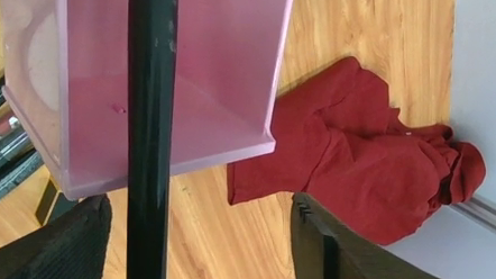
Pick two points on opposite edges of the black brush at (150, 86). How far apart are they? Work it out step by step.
Real span ~ 1.1 cm
Edges: (129, 86), (173, 88)
Span in pixels = sqrt((173 - 129)**2 + (88 - 86)**2) = 44 px
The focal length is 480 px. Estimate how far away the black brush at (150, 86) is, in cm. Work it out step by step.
Distance = focal length * real span / span in pixels = 480 * 1.1 / 44 = 12.0 cm
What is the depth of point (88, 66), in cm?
19.0
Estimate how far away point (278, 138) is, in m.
0.498
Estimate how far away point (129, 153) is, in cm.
12.5
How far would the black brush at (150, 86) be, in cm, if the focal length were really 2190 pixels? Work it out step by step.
Distance = focal length * real span / span in pixels = 2190 * 1.1 / 44 = 54.8 cm
